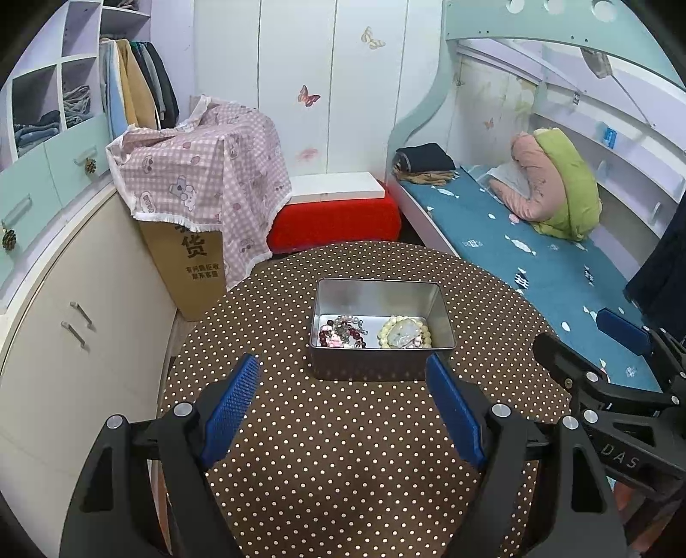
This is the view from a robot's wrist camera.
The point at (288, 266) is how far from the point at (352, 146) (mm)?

1358 mm

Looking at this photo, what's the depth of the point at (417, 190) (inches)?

53.1 in

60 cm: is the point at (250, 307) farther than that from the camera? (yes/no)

no

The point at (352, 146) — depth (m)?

1.484 m

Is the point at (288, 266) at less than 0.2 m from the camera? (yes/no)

no

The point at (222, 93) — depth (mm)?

1057 mm

